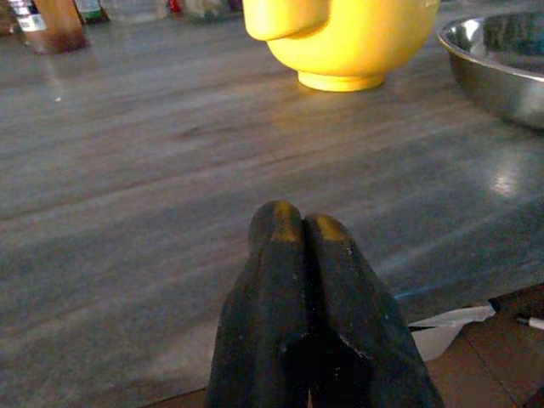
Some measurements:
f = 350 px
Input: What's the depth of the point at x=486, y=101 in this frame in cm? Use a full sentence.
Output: The z-distance from the camera to the point at x=486, y=101 is 18.7 cm.
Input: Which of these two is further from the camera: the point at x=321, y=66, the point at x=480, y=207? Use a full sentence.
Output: Between the point at x=321, y=66 and the point at x=480, y=207, the one lying at greater depth is the point at x=321, y=66.
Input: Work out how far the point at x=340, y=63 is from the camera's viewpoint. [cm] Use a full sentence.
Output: The camera is separated from the point at x=340, y=63 by 20.7 cm.
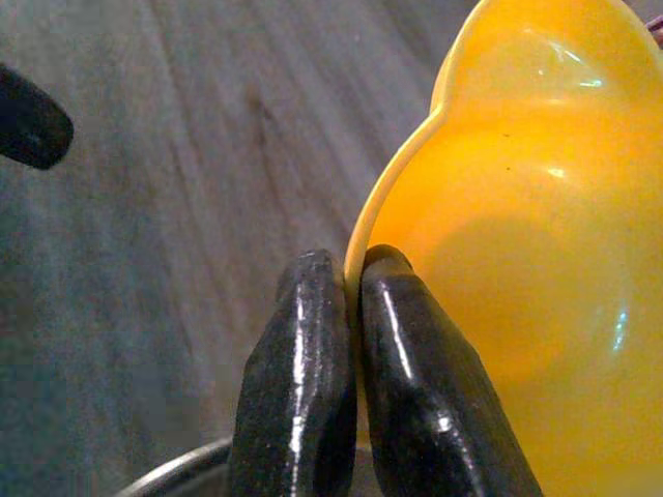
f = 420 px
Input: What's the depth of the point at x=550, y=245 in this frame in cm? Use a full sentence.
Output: The z-distance from the camera to the point at x=550, y=245 is 13.9 cm.
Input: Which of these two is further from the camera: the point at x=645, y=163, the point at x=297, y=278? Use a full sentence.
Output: Between the point at x=645, y=163 and the point at x=297, y=278, the one lying at greater depth is the point at x=645, y=163.
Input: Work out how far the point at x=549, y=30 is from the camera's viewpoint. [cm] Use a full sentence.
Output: The camera is separated from the point at x=549, y=30 by 13.1 cm.
